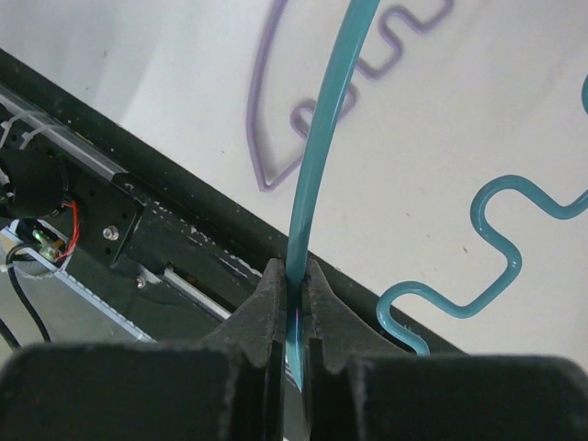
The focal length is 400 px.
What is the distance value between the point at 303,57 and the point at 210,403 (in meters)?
0.318

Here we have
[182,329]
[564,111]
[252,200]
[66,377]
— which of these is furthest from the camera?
[182,329]

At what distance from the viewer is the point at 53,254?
1.271 ft

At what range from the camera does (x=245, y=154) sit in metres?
0.338

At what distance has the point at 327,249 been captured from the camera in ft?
1.086

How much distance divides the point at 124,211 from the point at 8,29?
215 mm

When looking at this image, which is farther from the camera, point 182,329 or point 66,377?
point 182,329

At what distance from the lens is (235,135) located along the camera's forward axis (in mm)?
338

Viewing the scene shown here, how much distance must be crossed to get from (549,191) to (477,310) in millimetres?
103

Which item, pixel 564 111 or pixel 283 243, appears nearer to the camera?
pixel 564 111

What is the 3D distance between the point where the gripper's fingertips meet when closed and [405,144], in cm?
19.1

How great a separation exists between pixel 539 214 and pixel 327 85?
0.828ft

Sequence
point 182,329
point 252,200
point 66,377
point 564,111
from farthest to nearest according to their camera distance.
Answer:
1. point 182,329
2. point 252,200
3. point 564,111
4. point 66,377

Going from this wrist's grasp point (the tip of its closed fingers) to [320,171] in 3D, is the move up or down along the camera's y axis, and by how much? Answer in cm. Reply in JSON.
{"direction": "up", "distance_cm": 3.1}

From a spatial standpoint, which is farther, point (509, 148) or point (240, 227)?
point (240, 227)

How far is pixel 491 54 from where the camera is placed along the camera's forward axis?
11.00 inches

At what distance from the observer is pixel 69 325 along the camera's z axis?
41.0 centimetres

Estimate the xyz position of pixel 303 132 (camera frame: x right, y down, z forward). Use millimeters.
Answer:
(8, -71, 322)

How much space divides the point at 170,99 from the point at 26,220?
0.678ft

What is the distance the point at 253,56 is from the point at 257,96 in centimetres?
3.2

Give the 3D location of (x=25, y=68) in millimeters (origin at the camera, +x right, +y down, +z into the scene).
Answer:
(-264, -149, 389)

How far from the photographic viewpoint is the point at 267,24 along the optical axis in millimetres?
318

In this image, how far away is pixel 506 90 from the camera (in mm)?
280

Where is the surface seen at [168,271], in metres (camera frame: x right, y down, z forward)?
(-0.116, 0.047, 0.369)

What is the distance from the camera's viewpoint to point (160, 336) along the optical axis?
37.9 cm

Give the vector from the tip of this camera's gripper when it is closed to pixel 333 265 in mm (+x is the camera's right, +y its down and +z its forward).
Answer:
(32, 20, 182)

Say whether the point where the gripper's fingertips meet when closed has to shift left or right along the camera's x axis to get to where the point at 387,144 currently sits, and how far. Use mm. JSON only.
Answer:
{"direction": "right", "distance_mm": 72}
